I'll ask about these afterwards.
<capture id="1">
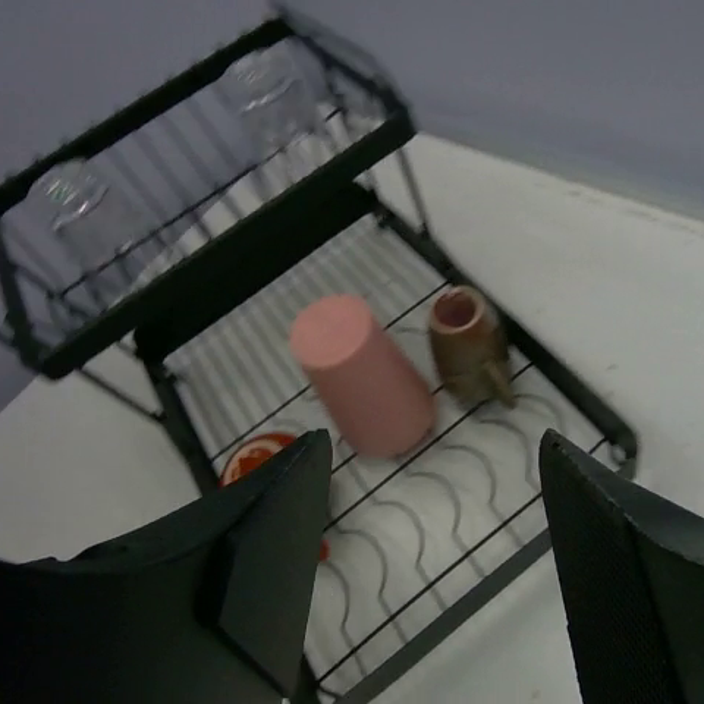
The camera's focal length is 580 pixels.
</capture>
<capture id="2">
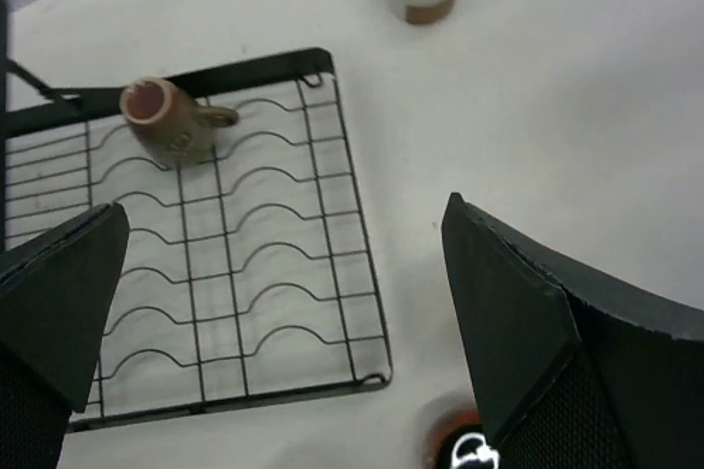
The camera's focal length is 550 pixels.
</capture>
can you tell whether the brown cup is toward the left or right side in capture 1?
right

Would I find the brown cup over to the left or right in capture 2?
left

